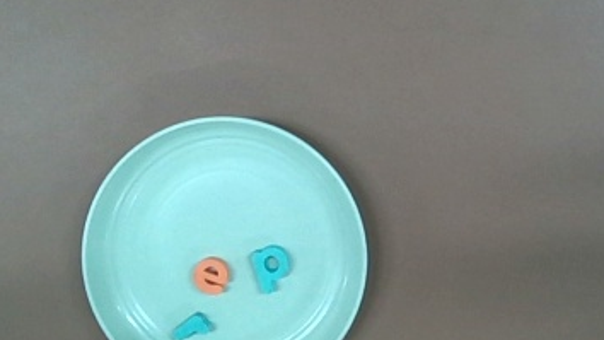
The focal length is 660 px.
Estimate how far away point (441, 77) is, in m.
0.472
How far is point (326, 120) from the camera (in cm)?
47.6
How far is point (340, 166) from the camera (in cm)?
47.8
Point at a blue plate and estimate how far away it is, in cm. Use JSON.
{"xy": [227, 188], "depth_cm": 47.5}
